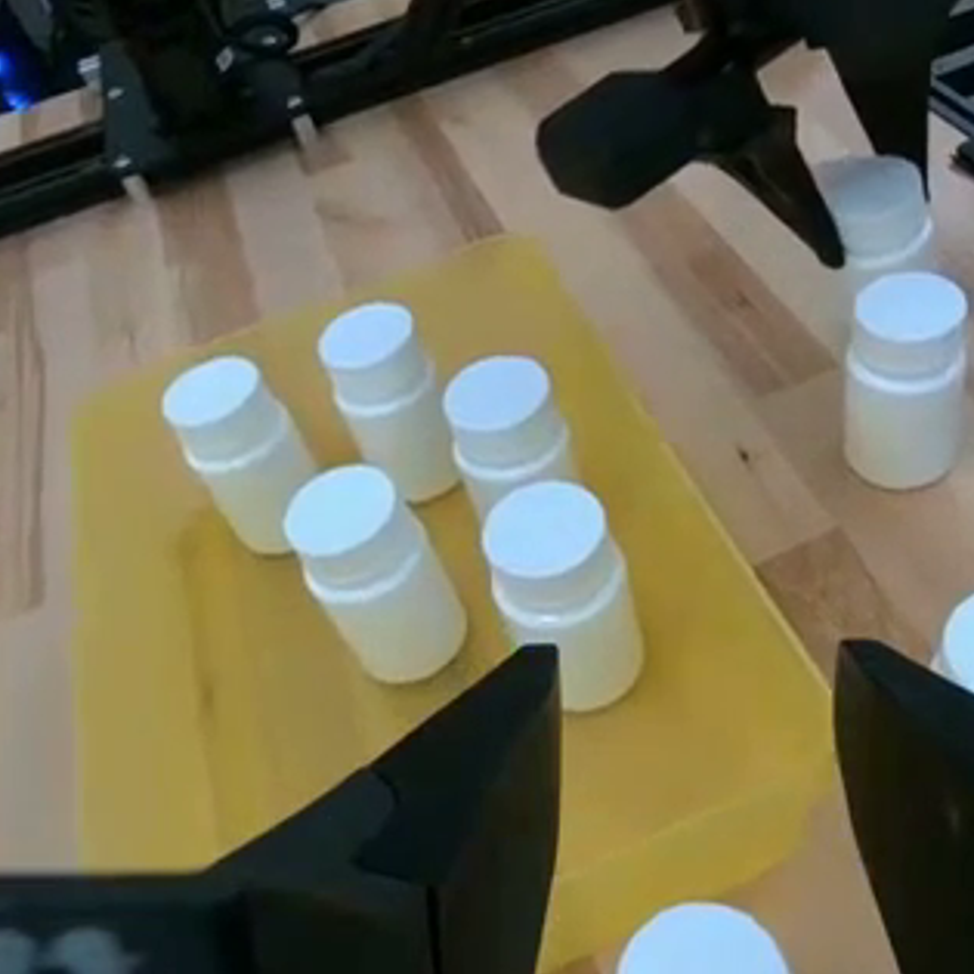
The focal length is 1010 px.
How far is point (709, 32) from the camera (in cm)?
32.6
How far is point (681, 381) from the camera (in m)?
0.420
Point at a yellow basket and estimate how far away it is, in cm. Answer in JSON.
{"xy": [233, 715], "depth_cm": 34.5}
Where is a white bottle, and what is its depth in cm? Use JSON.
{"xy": [378, 582], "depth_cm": 30.1}
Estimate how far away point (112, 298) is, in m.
0.538
